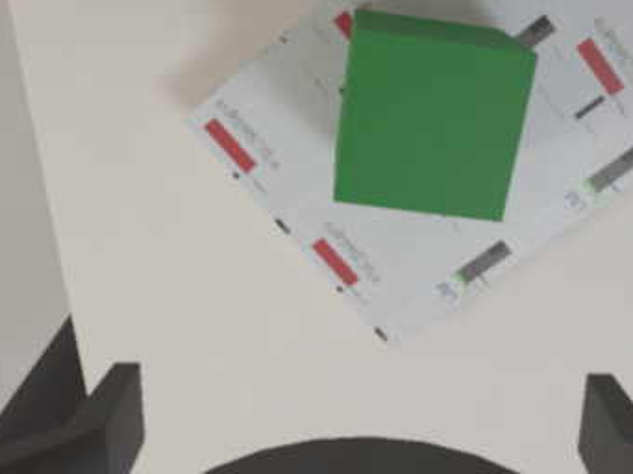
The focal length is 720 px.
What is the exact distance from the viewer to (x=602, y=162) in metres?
0.303

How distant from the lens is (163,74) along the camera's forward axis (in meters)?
0.312

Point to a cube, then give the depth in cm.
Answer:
[430,115], 23.7 cm

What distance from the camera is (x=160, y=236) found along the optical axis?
1.131 ft

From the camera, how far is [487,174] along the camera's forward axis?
244 mm

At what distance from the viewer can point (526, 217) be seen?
316mm

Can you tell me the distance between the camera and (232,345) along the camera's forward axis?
0.368m

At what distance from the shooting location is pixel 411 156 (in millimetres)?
243
